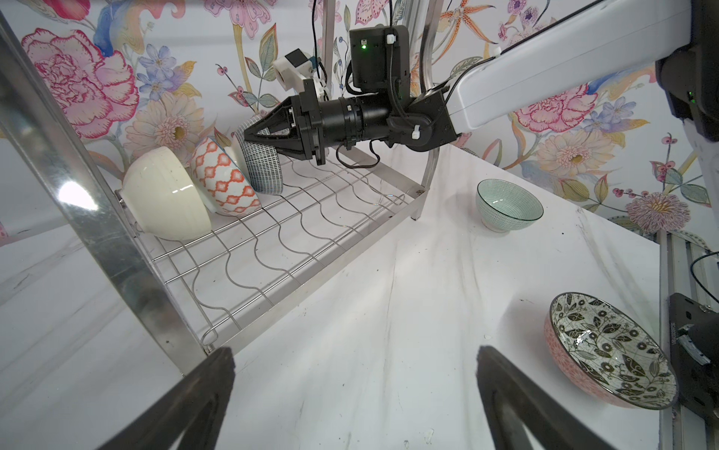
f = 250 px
the cream bowl at pixel (167, 199) observed depth:
11.0 in
camera-to-lattice bowl at pixel (225, 179) distance:
12.6 in
the surface at (233, 167) z-depth:
12.6 in
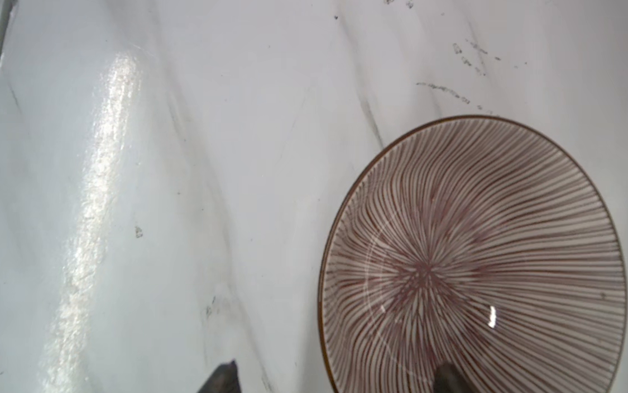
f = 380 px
the mauve ribbed bowl at pixel (470, 284) observed depth:
6.8 in
camera-to-worktop at pixel (216, 87) distance:
6.7 in
the surface at (50, 53) z-depth:
6.2 in
